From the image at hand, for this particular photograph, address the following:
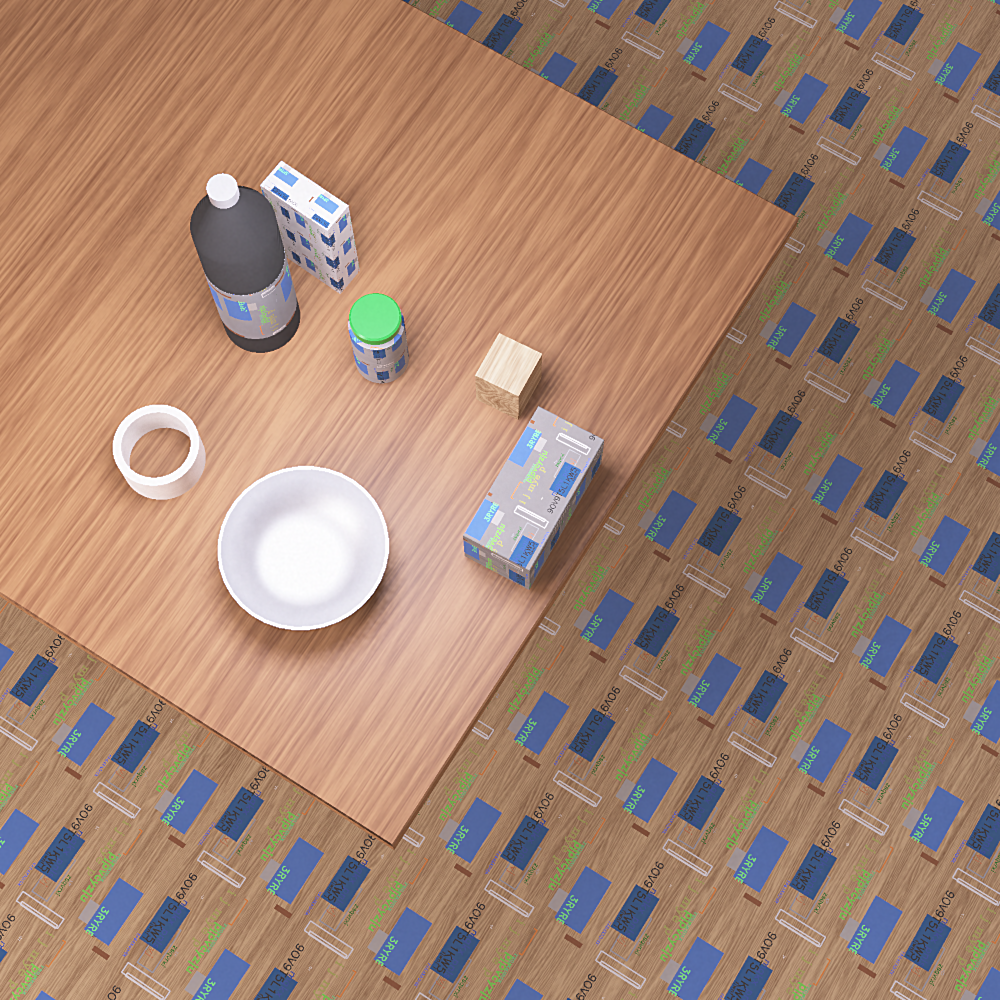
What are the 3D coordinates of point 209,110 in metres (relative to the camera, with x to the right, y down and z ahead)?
(-0.343, -0.460, 2.228)

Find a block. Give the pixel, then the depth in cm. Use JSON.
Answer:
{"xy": [508, 376], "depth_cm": 204.2}

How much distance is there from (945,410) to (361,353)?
1.13 meters

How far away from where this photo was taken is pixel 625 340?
2.13 m

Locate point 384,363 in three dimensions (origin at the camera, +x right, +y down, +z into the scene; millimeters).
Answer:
(-126, -149, 2058)

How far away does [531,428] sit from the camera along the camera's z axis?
2.02 m

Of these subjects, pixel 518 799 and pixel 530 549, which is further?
pixel 518 799

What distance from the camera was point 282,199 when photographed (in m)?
2.01

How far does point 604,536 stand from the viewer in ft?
9.08

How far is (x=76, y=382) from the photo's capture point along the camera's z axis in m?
2.12

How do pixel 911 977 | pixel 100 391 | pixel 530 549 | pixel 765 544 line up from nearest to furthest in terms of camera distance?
pixel 530 549, pixel 100 391, pixel 911 977, pixel 765 544

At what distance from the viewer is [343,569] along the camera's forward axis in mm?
2043

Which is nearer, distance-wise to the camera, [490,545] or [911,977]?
[490,545]

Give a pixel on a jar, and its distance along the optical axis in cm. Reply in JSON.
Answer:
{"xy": [378, 338], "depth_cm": 200.2}

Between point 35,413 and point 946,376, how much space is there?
1.41m

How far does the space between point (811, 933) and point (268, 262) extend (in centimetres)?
124.9

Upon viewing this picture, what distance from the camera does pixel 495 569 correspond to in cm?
203.5

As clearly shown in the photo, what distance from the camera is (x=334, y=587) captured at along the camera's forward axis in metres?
2.04

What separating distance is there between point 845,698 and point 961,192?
2.740 feet
